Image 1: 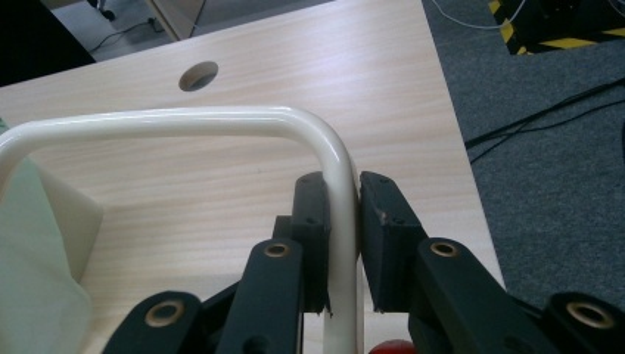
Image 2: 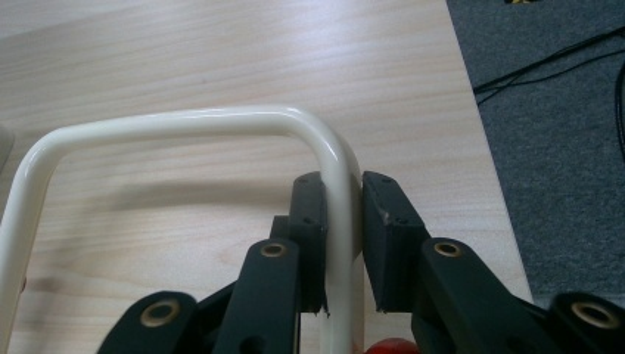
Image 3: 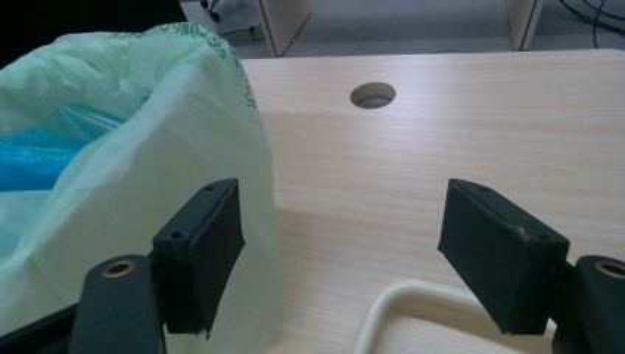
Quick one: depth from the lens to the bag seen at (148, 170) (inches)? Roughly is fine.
5 inches
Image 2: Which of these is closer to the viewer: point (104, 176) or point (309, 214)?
point (309, 214)
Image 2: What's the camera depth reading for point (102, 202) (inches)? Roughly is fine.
7 inches
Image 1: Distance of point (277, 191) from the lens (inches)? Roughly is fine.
10 inches
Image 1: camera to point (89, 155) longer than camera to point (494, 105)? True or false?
false
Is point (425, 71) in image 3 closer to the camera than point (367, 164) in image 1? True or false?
false
